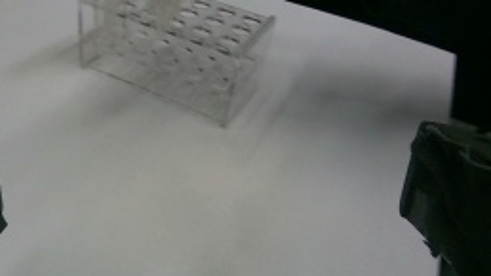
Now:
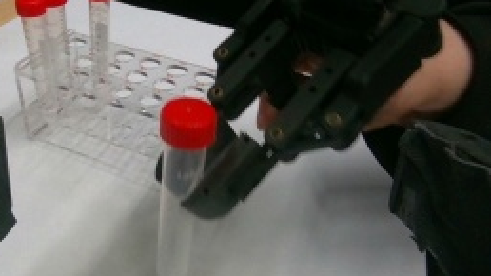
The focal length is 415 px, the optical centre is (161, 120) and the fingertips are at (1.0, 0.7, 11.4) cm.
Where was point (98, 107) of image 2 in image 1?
[152, 37]
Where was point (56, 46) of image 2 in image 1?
out of view
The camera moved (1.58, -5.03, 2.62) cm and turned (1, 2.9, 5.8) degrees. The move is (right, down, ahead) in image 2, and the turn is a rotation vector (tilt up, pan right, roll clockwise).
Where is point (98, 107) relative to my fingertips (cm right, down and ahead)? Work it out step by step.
In image 1: (152, 37)
Lens distortion: small
Corrected for the turn = (152, 37) rotated by (-1, -2.9, -5.8) degrees = (123, 47)
Parallax in y = 47 - 107 = -60 px
Pixels from centre = 47 - 120 = -73 px
Depth = (focal length * move down - pixels from centre * move ahead) / parallax = (415 * (-5.03) - (-73) * 2.62) / (-60) = (-2087.45 - (-191.26)) / (-60) = -1896.19 / (-60) = 31.6 cm
Right of the camera = (x - centre x) * depth / focal length = (98 - 161) * 31.6 / 415 = -4.8 cm
Down from the camera = (y - centre y) * depth / focal length = (107 - 120) * 31.6 / 415 = -1.0 cm
Offset = (right, down, depth) - fingertips = (-4.8, -1.0, 31.6) - (1.0, 0.7, 11.4) = (-5.8, -1.7, 20.2) cm
Is that point where the fingertips would close? no
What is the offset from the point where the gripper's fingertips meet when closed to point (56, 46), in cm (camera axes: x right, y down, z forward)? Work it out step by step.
In image 1: out of view, so can't triangulate
Depth by eye: about 32.3 cm
Right of the camera = (x - centre x) * depth / focal length = (56 - 161) * 32.3 / 415 = -8.2 cm
Down from the camera = (y - centre y) * depth / focal length = (46 - 120) * 32.3 / 415 = -5.8 cm
Offset = (right, down, depth) - fingertips = (-8.2, -5.8, 32.3) - (1.0, 0.7, 11.4) = (-9.2, -6.5, 20.9) cm
Is that point where the fingertips would close? no
